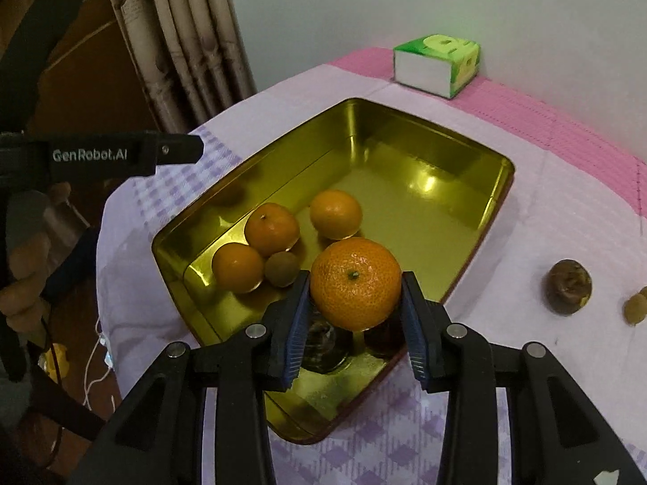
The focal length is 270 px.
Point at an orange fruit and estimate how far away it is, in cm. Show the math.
Position in the image: (355, 277)
Edge pixels: (328, 246), (384, 320)
Apparent span = √((384 - 328)² + (320 - 246)²) = 93 px
Actual span ≈ 3.6 cm
Distance = focal length · actual span / apparent span = 270 · 3.6 / 93 = 10.5 cm
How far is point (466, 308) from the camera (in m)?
0.16
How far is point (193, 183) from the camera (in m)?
0.26
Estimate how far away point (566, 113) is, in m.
0.32
